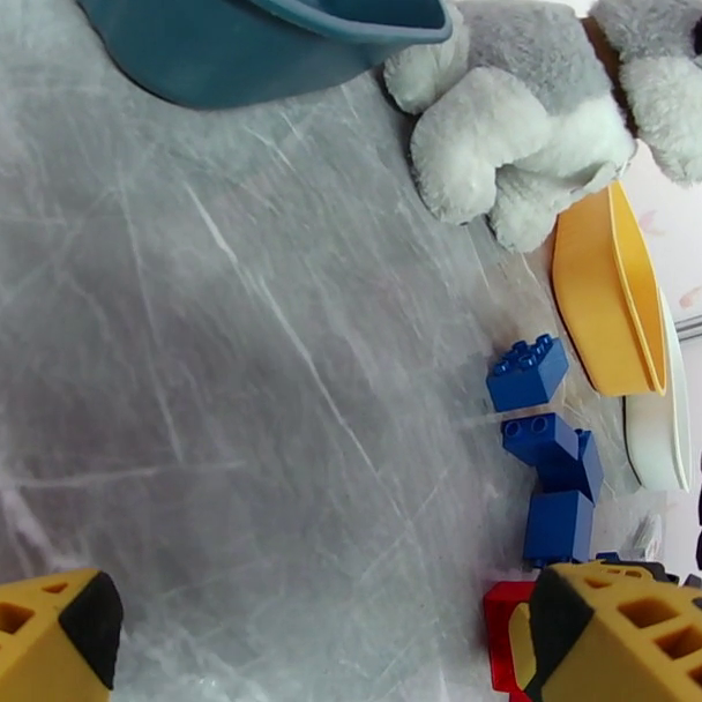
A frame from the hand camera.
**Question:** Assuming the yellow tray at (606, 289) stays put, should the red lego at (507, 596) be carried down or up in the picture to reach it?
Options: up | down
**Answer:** up

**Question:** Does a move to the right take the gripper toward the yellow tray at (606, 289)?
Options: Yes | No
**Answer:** Yes

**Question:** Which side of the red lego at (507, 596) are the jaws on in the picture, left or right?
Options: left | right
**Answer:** left

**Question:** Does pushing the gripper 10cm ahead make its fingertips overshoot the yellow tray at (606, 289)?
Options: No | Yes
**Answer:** No

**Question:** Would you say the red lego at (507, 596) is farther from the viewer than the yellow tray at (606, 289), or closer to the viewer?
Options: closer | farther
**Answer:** closer

